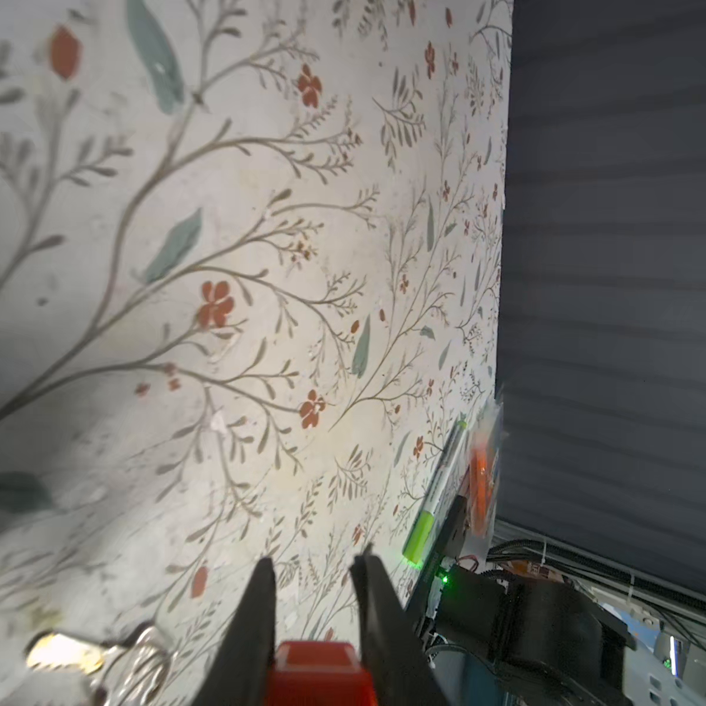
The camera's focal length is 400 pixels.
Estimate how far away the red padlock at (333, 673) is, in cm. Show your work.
Real size ≈ 1.6 cm
Edge pixels: (269, 673), (369, 673)
Size in the image = 369 - 269 = 100 px
Distance from the camera = focal length · real size / size in the image = 400 · 1.6 / 100 = 6.4 cm
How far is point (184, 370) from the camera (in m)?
0.126
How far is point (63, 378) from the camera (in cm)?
9.8
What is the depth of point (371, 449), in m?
0.249
